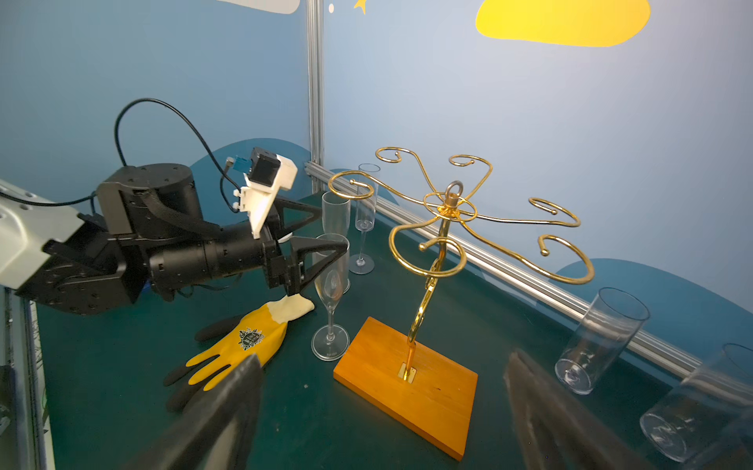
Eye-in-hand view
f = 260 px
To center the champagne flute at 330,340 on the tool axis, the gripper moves 4 in to the left and 13 in down.
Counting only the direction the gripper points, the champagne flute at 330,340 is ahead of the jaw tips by 11 in.
